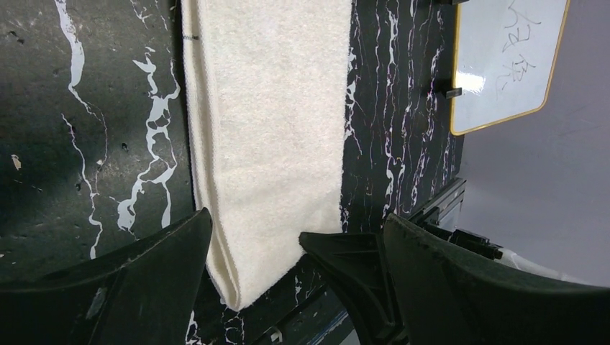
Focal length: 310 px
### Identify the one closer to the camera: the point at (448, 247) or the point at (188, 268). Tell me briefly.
Looks like the point at (448, 247).

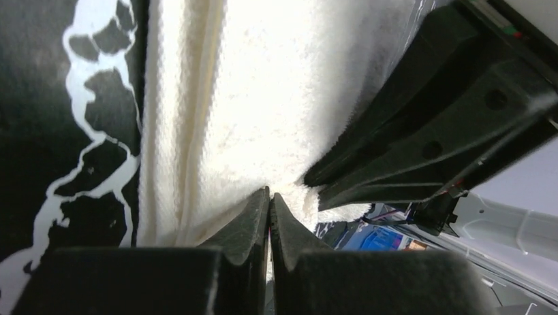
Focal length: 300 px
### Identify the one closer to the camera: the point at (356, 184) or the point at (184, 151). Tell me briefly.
Looks like the point at (184, 151).

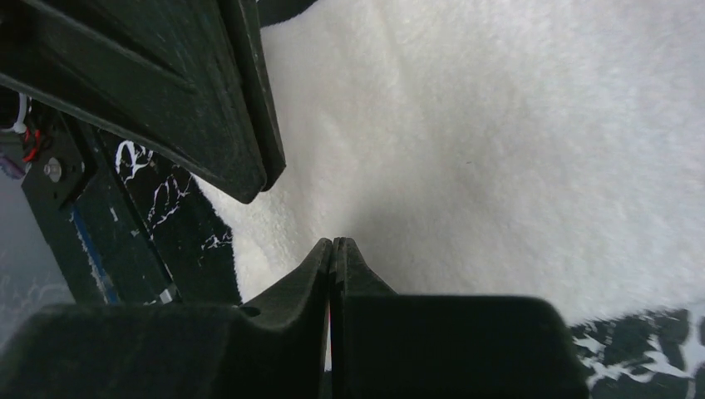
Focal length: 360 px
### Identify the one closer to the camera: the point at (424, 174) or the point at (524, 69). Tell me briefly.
Looks like the point at (524, 69).

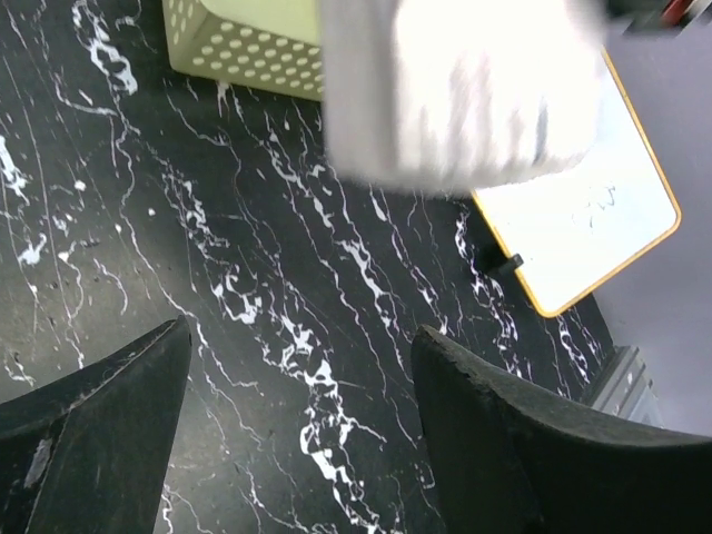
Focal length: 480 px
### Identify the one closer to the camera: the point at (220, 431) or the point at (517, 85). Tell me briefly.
Looks like the point at (517, 85).

